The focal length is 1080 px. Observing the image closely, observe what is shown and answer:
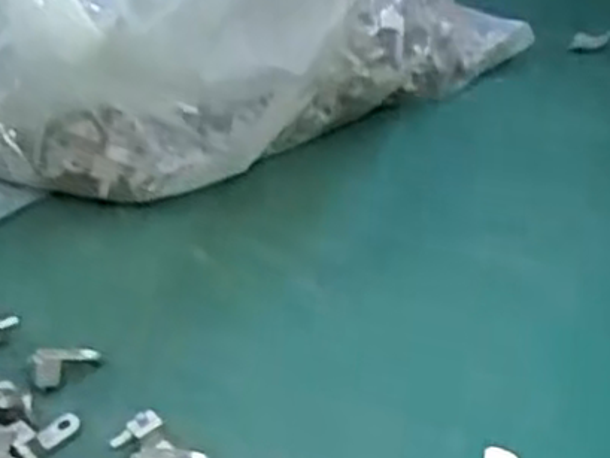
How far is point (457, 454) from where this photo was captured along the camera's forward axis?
33.4 centimetres

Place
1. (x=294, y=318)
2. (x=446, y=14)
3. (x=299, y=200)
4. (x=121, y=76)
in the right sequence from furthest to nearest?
(x=446, y=14) → (x=299, y=200) → (x=294, y=318) → (x=121, y=76)

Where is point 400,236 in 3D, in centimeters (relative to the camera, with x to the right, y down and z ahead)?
(3.7, 0.3, 42.1)

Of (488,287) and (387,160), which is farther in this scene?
(387,160)

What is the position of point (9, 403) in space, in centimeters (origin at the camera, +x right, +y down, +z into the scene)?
(-9.7, 5.8, 36.3)

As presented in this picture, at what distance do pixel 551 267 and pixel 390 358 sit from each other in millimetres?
72

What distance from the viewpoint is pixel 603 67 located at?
1.606 feet

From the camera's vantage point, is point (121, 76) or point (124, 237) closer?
point (121, 76)

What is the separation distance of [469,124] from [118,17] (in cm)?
17.9

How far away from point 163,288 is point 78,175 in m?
0.083

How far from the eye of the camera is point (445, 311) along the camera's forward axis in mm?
387

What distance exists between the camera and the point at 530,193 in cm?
42.6

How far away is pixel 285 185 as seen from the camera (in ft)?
1.476

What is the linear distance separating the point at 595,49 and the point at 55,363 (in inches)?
11.06

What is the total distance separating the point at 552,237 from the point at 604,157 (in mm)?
53

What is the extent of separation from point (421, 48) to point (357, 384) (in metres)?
0.179

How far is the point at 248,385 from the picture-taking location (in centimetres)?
37.0

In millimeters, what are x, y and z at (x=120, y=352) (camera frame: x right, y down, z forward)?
(-66, 44, 392)

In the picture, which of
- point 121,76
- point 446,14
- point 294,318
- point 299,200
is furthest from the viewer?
point 446,14

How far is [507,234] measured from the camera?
1.354 ft

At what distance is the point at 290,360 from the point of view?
37.8cm

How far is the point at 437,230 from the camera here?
42.2 centimetres

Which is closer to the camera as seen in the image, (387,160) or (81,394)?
(81,394)
